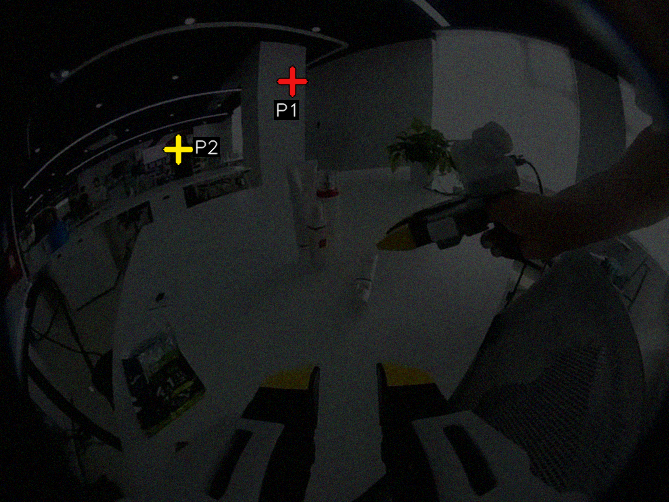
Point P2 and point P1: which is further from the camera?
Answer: Point P2
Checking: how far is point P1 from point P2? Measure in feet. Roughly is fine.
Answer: 8 feet
